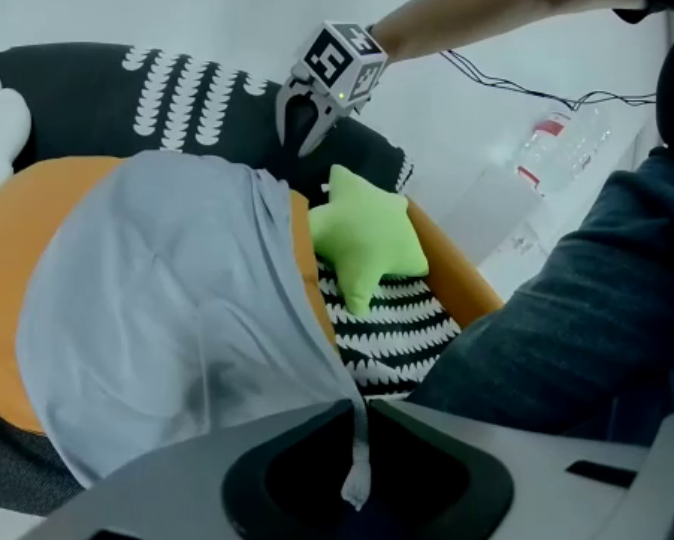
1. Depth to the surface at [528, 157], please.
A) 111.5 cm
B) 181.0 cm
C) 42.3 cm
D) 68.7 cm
D
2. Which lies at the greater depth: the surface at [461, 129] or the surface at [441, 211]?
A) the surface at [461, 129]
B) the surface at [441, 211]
B
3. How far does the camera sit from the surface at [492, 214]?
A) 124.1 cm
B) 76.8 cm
B
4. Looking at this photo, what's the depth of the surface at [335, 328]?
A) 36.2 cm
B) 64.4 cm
A
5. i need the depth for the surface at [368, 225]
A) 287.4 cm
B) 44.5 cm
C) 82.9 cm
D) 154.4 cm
B
